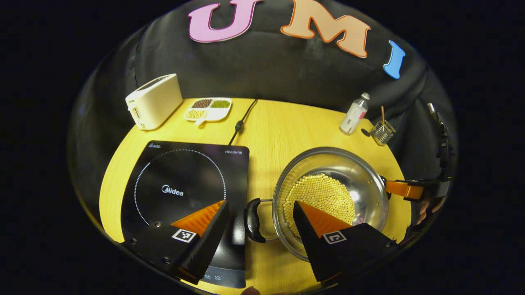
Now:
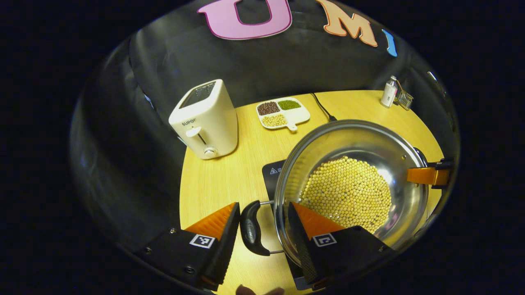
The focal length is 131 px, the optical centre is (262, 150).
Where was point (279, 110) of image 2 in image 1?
[207, 106]
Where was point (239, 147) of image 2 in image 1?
[161, 127]
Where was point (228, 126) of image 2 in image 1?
[159, 111]
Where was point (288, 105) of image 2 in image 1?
[218, 104]
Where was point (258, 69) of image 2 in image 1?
[209, 69]
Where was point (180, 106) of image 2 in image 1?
[139, 89]
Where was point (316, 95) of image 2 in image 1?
[258, 101]
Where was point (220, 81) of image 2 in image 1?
[173, 75]
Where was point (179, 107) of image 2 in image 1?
[139, 89]
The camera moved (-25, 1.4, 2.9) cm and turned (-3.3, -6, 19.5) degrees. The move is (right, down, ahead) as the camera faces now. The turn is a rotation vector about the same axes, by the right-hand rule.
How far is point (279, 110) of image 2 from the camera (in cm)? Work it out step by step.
Match in image 1: (207, 106)
Lens distortion: too large to triangulate
Depth by eye ≈ 38.9 cm
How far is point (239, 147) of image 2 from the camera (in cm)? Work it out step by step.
Match in image 1: (161, 127)
Lens distortion: too large to triangulate
Depth by eye ≈ 33.8 cm
